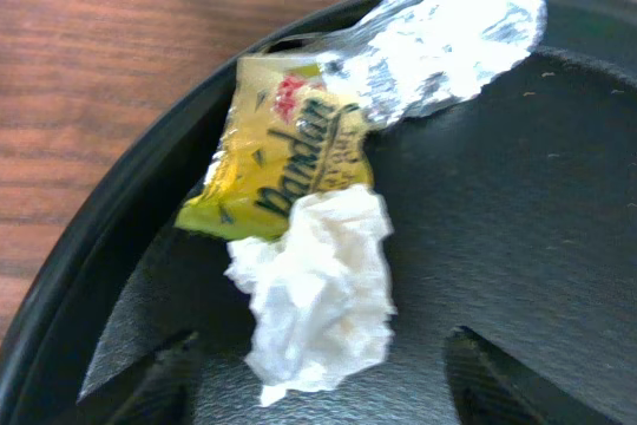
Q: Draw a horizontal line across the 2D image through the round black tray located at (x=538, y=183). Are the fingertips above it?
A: no
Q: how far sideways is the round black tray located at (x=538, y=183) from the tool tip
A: right by 8.7 cm
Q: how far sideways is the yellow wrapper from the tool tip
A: left by 0.9 cm
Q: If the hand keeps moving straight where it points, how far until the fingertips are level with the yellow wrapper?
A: roughly 3.6 cm
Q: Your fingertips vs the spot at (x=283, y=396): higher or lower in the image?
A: higher
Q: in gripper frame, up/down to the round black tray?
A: up by 1.6 cm
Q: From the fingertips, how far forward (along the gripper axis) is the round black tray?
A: roughly 7.2 cm
